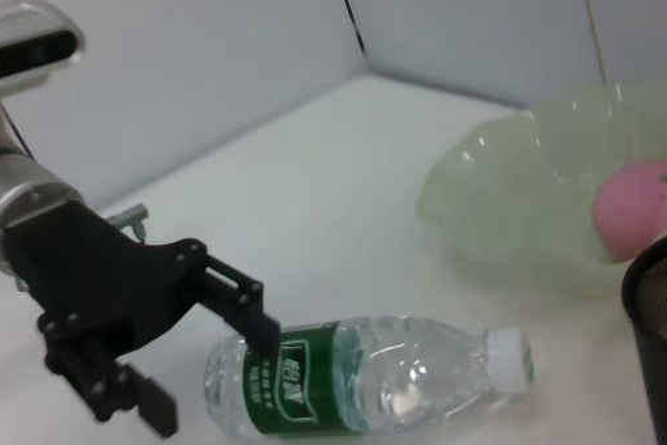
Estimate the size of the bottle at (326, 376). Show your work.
Actual size ≈ 18.0 cm
Edge pixels: (205, 381), (533, 369)
Apparent size = √((533 - 205)² + (381 - 369)²) = 328 px
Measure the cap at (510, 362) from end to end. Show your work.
Actual size ≈ 3.2 cm
Edge pixels: (510, 329), (510, 394)
Apparent size = 394 - 329 = 65 px
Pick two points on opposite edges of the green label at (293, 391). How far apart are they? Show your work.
Actual size ≈ 5.5 cm
Edge pixels: (287, 330), (298, 432)
Apparent size = √((298 - 287)² + (432 - 330)²) = 103 px
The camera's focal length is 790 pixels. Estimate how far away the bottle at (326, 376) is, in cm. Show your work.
Distance from the camera = focal length · actual size / apparent size = 790 · 18.0 / 328 = 43.4 cm
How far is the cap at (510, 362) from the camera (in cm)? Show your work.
Distance from the camera = focal length · actual size / apparent size = 790 · 3.2 / 65 = 38.9 cm
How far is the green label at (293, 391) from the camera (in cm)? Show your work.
Distance from the camera = focal length · actual size / apparent size = 790 · 5.5 / 103 = 42.2 cm
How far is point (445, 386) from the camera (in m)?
0.408
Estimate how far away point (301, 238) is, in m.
0.660
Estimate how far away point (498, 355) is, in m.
0.398
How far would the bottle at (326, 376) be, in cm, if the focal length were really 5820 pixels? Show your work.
Distance from the camera = focal length · actual size / apparent size = 5820 · 18.0 / 328 = 319.4 cm
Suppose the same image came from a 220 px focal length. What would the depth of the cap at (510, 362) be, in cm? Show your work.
Distance from the camera = focal length · actual size / apparent size = 220 · 3.2 / 65 = 10.8 cm
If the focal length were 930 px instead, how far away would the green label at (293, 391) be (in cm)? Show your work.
Distance from the camera = focal length · actual size / apparent size = 930 · 5.5 / 103 = 49.7 cm
